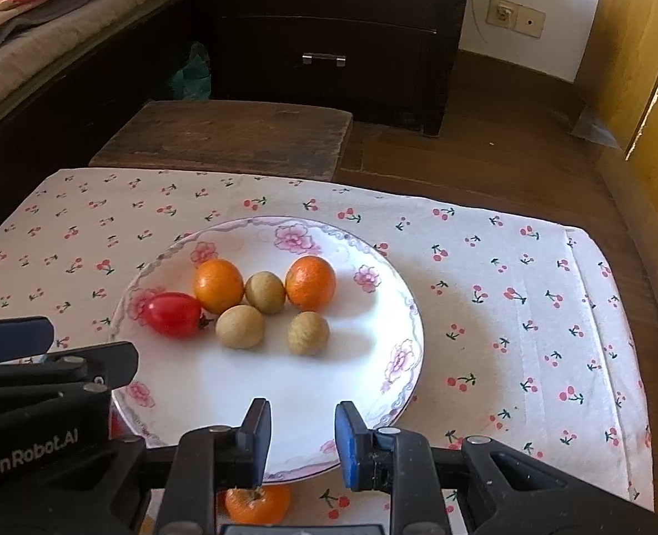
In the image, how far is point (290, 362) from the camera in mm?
244

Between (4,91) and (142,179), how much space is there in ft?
0.742

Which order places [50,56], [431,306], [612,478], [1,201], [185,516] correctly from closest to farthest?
[185,516] → [612,478] → [431,306] → [1,201] → [50,56]

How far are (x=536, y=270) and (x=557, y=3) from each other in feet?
3.634

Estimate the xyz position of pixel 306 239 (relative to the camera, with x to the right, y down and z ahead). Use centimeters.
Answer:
(-1.5, -2.0, 29.1)

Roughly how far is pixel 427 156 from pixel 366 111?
0.574ft

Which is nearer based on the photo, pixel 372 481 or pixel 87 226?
pixel 372 481

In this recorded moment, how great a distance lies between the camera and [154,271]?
25.8cm

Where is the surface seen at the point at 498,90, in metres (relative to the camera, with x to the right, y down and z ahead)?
(0.527, -0.557, 1.128)

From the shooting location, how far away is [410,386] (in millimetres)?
205

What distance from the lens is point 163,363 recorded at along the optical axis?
0.763 ft

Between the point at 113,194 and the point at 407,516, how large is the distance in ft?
1.289

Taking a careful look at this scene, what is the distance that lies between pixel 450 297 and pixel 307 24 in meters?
0.726

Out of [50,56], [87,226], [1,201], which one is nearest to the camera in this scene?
[87,226]

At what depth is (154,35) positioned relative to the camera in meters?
0.627

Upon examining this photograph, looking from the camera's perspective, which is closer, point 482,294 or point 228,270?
point 228,270

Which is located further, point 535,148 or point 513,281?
point 535,148

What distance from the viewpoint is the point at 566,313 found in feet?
0.924

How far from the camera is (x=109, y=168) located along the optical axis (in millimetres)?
398

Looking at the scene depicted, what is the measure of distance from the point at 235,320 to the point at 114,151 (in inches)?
12.10

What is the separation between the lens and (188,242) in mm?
275

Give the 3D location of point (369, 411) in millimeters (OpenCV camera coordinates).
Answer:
(22, 76, 210)

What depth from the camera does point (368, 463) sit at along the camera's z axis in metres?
0.093
